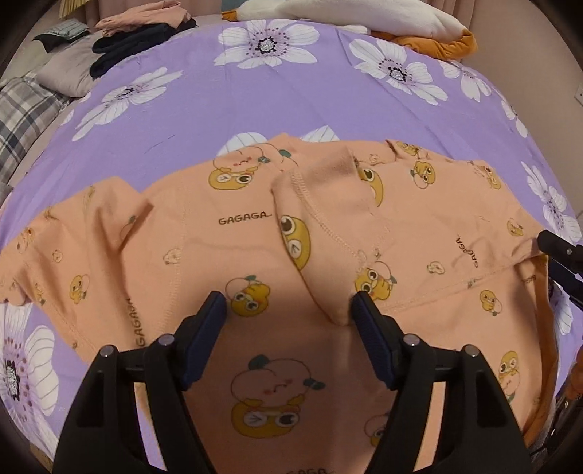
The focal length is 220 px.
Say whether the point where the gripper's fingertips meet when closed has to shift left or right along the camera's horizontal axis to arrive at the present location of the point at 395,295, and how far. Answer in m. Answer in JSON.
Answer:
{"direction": "right", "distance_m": 0.061}

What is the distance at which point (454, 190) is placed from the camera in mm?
160

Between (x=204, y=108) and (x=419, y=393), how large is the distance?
1.028 feet

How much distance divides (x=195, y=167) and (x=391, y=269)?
16.5 cm

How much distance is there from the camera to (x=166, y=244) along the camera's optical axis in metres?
0.128

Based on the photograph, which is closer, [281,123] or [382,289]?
[382,289]

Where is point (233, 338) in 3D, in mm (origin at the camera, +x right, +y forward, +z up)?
(-29, 101, -50)

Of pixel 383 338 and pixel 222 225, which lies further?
pixel 222 225

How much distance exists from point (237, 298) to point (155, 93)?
38.4cm

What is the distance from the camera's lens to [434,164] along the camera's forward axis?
0.172m

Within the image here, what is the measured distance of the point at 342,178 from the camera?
0.423ft

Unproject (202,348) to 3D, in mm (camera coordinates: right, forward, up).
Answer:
(-35, 74, -43)

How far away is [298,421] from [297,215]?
0.110m

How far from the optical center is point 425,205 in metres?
0.157

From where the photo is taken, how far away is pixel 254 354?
98 millimetres

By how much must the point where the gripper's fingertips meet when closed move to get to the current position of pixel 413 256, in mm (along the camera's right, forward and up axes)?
(81, 4, 23)

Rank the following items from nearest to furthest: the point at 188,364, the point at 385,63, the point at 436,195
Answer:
the point at 188,364 < the point at 436,195 < the point at 385,63

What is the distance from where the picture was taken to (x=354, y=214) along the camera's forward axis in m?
0.126

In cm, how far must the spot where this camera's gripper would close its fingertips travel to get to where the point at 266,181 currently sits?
8.3

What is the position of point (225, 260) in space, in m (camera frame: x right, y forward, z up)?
(-0.038, 0.125, -0.013)

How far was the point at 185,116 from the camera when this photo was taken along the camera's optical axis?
0.221 metres

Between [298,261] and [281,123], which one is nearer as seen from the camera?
[298,261]

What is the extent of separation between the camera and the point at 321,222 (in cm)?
12.1

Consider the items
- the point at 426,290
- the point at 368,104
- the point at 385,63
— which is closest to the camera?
the point at 426,290

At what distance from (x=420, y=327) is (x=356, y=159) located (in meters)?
0.137

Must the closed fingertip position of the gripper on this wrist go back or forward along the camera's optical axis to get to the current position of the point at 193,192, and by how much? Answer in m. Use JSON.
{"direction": "forward", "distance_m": 0.022}

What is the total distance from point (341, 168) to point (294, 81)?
0.813 feet
